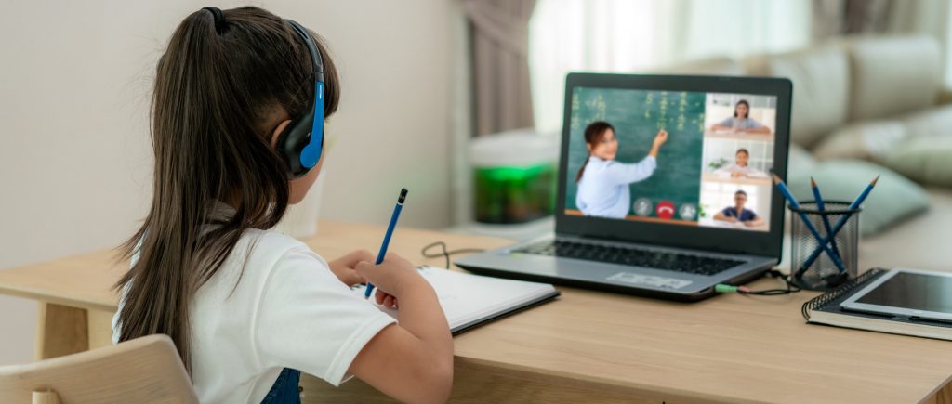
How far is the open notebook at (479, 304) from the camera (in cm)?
130.3
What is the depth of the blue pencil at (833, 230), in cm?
136.4
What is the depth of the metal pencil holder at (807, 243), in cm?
137.4
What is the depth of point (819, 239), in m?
1.362
